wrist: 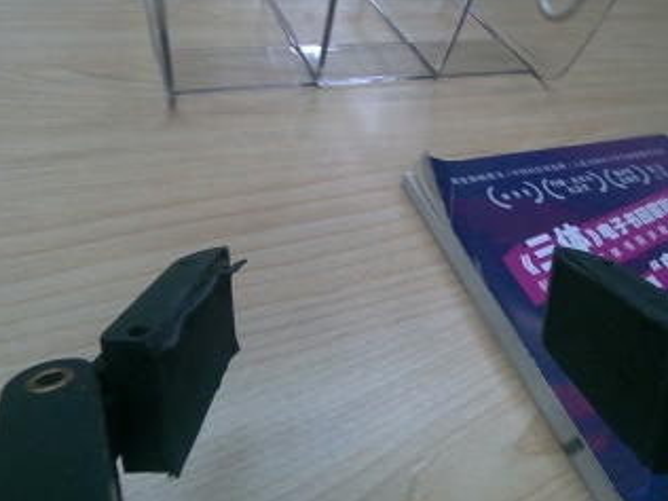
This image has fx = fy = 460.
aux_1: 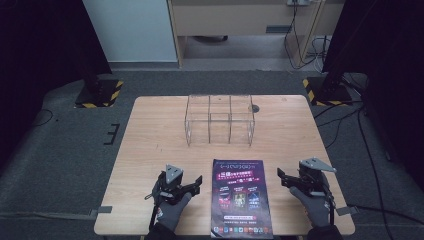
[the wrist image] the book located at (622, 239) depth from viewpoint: 8.2 inches
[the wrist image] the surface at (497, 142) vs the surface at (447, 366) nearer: The surface at (447, 366)
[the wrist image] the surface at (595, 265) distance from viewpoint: 3.4 inches
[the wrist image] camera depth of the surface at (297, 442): 5.6 inches
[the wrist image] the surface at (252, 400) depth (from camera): 5.8 inches
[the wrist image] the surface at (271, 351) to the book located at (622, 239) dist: 6.6 inches
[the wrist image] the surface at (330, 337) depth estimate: 6.5 inches
